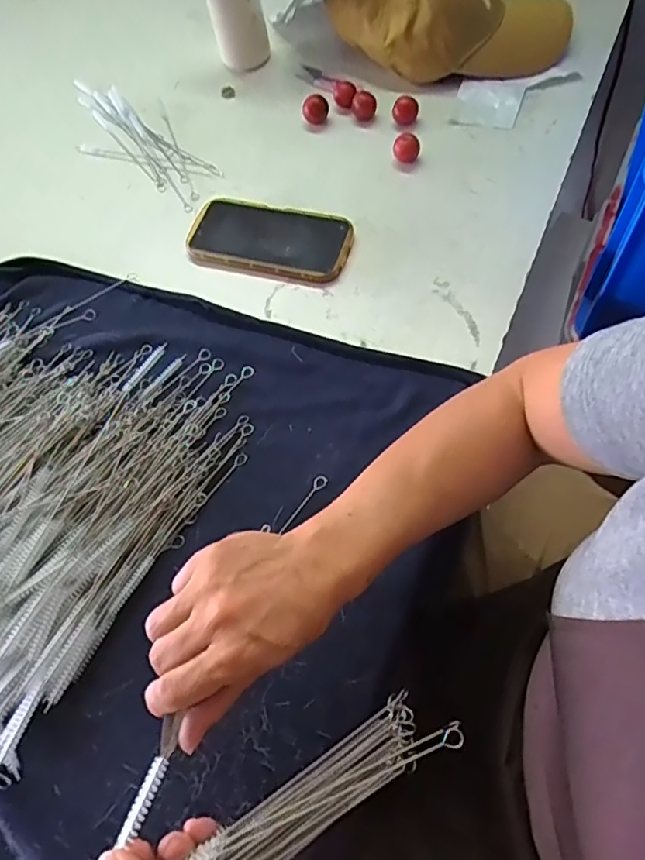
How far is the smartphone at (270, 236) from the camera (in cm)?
61.1
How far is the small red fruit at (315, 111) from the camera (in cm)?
69.1
